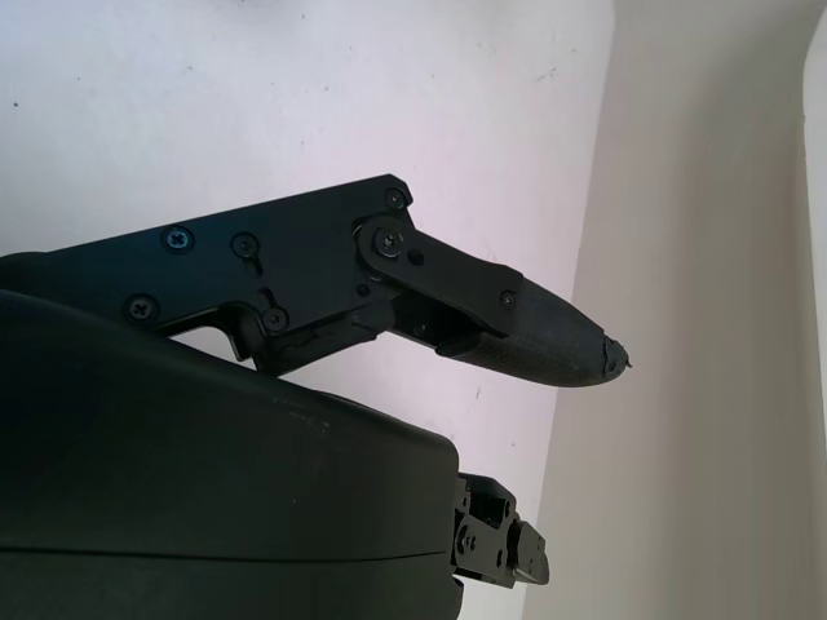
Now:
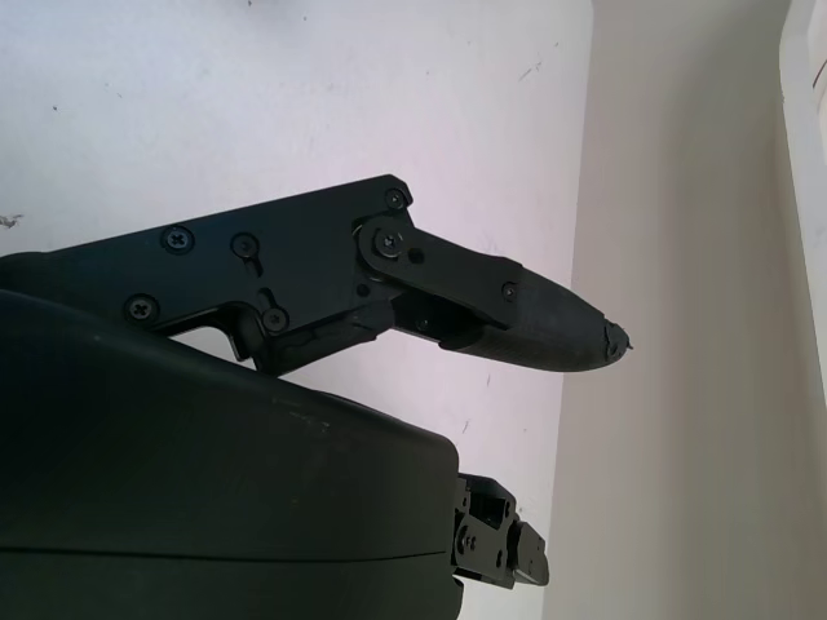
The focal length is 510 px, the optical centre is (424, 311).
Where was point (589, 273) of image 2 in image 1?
[594, 283]
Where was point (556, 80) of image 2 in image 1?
[570, 84]
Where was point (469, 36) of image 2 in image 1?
[480, 37]
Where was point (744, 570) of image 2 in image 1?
[733, 598]
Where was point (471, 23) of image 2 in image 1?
[482, 24]
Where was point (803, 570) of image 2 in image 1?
[793, 603]
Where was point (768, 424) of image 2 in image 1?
[766, 450]
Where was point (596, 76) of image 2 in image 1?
[613, 81]
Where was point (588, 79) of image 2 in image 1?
[605, 84]
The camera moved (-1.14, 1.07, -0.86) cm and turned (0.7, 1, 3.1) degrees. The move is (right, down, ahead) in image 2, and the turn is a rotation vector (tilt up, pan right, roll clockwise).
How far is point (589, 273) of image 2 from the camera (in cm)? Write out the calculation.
In image 1: (594, 283)
Lens distortion: small
Corrected for the turn = (594, 283) rotated by (-0.7, -1, -3.1) degrees = (582, 281)
Parallax in y = 281 - 273 = 8 px, too small to triangulate
Depth ~ 60.6 cm
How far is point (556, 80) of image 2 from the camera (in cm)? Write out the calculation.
In image 1: (570, 84)
Lens distortion: small
Corrected for the turn = (570, 84) rotated by (-0.7, -1, -3.1) degrees = (547, 85)
Parallax in x = 547 - 556 = -9 px, too small to triangulate
Depth ~ 59.8 cm
